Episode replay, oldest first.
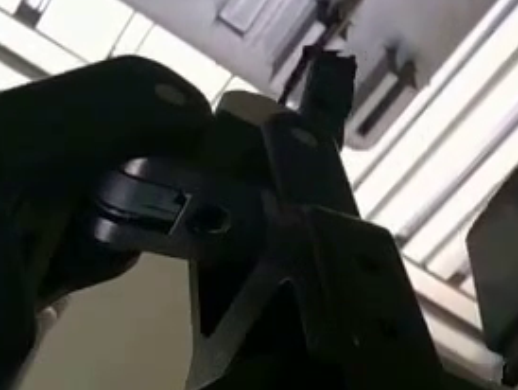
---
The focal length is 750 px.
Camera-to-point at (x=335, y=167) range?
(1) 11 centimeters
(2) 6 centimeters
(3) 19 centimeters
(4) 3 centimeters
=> 1
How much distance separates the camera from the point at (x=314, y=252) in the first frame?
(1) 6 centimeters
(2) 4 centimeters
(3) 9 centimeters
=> 3
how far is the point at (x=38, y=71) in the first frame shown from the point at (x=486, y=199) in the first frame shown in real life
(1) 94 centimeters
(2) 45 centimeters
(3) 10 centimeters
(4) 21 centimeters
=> 4
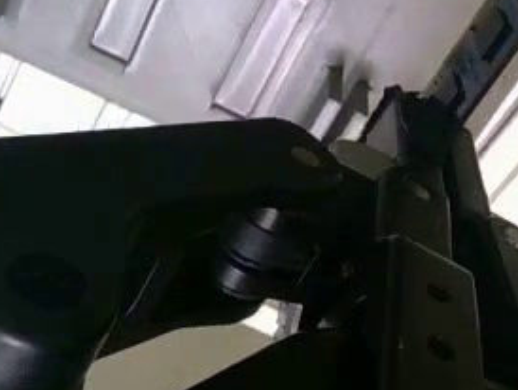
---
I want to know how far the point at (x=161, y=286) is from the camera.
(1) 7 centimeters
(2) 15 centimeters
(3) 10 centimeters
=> 3
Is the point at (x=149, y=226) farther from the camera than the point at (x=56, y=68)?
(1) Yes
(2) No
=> 2
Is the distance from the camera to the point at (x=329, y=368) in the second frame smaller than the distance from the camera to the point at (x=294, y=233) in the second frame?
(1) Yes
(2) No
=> 1
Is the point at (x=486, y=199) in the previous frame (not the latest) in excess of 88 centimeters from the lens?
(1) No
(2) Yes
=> 1
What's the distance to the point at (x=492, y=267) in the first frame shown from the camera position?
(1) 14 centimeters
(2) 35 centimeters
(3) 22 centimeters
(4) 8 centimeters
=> 1
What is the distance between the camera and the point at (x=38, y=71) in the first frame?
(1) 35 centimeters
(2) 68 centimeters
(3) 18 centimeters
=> 1
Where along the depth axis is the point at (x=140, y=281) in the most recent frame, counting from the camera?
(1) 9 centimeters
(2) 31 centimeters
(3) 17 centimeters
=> 1
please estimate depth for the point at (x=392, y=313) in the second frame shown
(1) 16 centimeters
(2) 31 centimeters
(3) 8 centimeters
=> 3
